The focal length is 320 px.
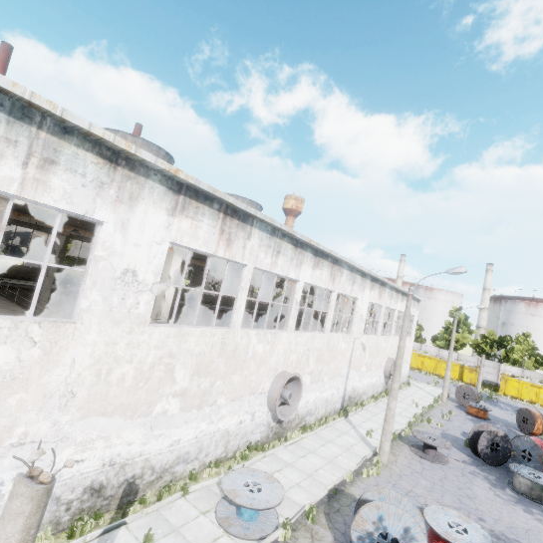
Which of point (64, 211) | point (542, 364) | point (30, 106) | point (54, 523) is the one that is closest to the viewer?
point (30, 106)

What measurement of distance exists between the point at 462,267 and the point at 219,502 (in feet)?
46.8

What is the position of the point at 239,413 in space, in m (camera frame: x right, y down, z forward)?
(-1.31, 5.99, 13.71)

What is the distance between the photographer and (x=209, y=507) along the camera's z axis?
417 inches

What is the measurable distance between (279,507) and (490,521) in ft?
29.1

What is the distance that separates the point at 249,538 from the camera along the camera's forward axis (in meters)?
9.53

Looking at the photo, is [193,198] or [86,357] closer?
[86,357]

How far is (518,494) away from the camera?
15.4 metres

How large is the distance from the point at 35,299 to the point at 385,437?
1600 cm

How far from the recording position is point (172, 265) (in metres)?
13.6

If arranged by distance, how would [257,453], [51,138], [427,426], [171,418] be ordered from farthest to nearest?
[427,426] → [257,453] → [171,418] → [51,138]

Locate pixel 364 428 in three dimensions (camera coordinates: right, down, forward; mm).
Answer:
(5858, 9857, 20091)

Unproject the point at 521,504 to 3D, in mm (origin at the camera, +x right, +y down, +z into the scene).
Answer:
(11546, 10725, 14530)

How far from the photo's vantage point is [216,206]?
36.8ft

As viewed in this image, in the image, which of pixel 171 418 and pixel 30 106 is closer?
pixel 30 106

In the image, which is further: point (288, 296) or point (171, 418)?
point (288, 296)

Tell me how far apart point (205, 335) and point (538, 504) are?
17.6 meters

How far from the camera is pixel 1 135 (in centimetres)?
662

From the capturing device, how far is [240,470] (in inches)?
447

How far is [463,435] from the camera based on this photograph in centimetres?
2255

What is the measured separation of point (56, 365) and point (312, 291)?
131ft

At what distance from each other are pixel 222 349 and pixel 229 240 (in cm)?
416

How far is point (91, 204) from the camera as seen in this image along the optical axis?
8.09 meters
